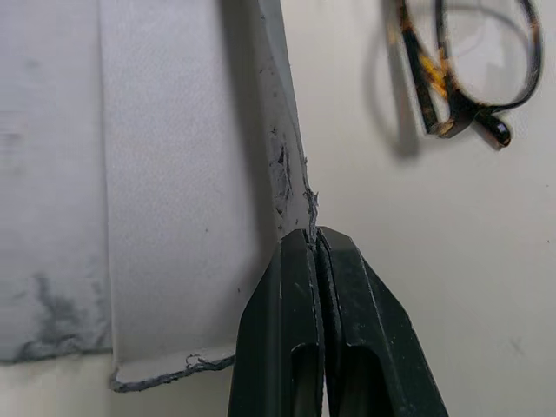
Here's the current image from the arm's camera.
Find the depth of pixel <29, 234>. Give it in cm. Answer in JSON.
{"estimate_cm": 10.3}
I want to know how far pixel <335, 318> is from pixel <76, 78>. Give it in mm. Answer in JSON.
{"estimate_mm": 113}
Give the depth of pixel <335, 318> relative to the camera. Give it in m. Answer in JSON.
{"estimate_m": 0.063}
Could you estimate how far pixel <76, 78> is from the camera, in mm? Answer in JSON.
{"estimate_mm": 114}
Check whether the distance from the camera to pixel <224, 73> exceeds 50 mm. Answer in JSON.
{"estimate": true}
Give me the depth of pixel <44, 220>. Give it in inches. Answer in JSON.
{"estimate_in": 4.1}
